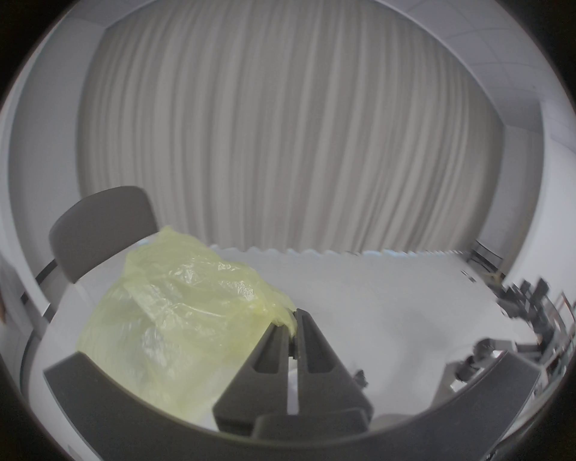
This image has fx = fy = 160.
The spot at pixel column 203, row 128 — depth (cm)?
106.4cm.

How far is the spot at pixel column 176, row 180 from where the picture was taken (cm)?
124.4cm.

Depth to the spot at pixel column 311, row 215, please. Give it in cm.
133.9cm.

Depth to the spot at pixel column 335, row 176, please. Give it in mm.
1188mm.

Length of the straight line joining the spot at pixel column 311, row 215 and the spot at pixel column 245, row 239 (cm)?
66.1cm.

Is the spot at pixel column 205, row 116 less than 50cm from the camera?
No.

